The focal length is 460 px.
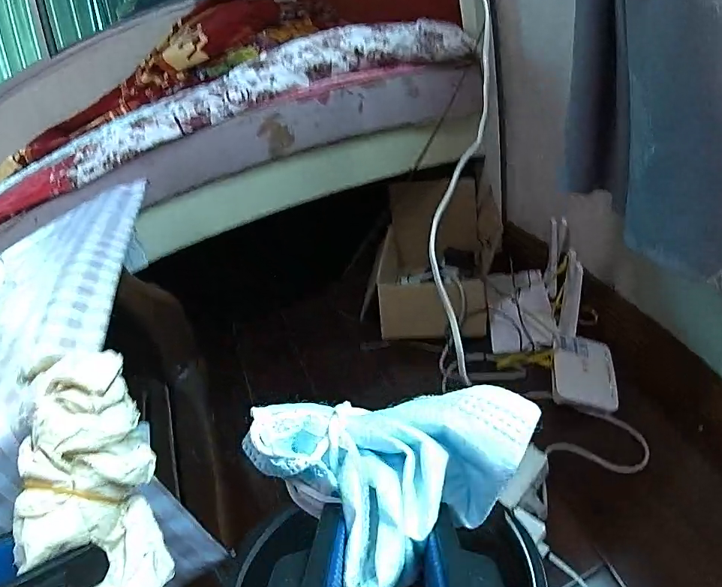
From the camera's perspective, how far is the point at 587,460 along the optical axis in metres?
0.580

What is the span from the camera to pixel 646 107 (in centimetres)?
39.7

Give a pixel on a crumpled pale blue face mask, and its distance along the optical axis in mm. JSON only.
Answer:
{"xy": [399, 462], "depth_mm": 108}

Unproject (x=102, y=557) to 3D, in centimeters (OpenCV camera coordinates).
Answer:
(-9.9, 9.2, 13.1)

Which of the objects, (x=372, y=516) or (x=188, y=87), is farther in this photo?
(x=188, y=87)

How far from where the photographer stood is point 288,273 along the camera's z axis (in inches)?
45.23

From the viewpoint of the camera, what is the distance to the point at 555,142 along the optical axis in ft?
2.662

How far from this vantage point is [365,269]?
1115mm

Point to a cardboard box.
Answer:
(429, 300)

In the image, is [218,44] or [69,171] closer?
[69,171]

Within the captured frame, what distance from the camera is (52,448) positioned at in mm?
132

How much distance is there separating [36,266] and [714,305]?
91.0 cm

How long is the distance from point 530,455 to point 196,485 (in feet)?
1.486

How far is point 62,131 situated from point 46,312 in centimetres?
160.7

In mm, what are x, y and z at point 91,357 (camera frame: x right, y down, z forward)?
(-103, 19, 154)

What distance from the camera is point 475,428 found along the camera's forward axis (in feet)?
0.342

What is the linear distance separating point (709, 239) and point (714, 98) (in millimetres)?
146

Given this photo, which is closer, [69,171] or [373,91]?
[69,171]

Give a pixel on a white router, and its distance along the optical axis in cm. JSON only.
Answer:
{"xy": [583, 371], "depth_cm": 67.4}

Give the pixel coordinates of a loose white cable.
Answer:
(432, 239)

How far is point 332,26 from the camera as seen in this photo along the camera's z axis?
137.6 centimetres
